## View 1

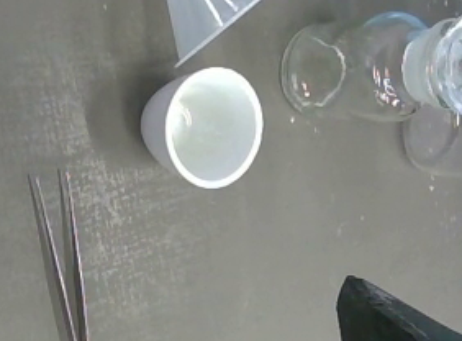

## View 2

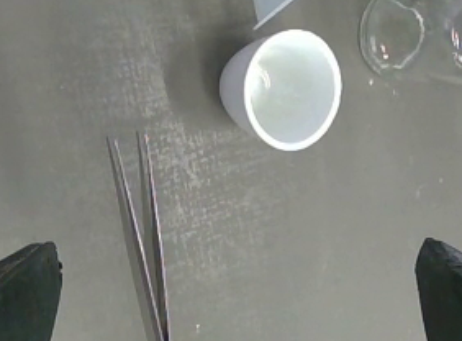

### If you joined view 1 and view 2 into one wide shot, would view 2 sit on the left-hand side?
yes

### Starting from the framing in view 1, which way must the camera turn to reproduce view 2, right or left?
left

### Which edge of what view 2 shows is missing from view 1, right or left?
left

